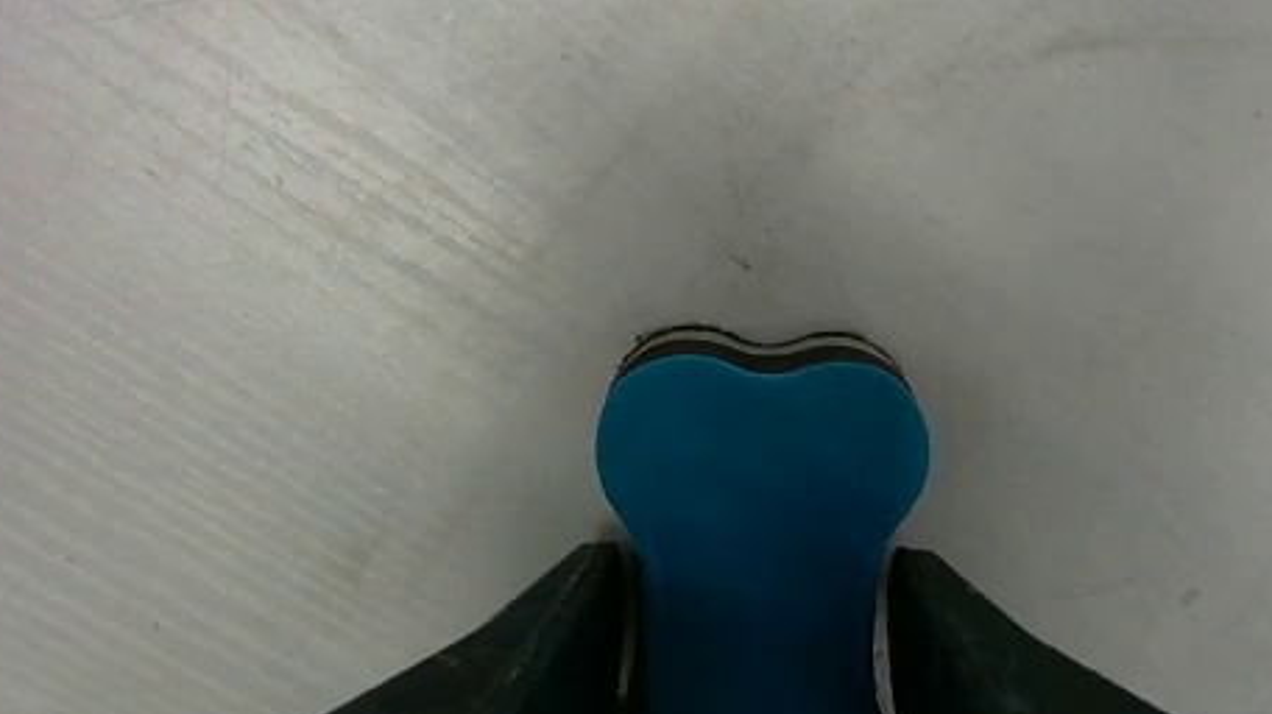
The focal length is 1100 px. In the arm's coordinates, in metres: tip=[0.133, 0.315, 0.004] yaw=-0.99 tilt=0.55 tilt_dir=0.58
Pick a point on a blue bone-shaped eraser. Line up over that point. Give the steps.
Blue bone-shaped eraser: pixel (762, 483)
Going straight down, the gripper lands at: (734, 555)
Gap right in the image ≈ 0.004 m
Gap up in the image ≈ 0.017 m
Image right, in the arm's axes = (cos(yaw), sin(yaw)) = (cos(-0.99), sin(-0.99)) = (0.549, -0.836)
Image up, in the arm's axes = (-sin(yaw), cos(yaw)) = (0.836, 0.549)
Move = gap right × image right + gap up × image up = 0.004 × (0.549, -0.836) + 0.017 × (0.836, 0.549) = (0.016, 0.006) m
New position = tip + move = (0.133, 0.315) + (0.016, 0.006) = (0.149, 0.321) m
Distance to move = √(0.016² + 0.006²) = 0.017 m
Lined up already (within 0.02 m)? 0.017 < 0.02, so yes
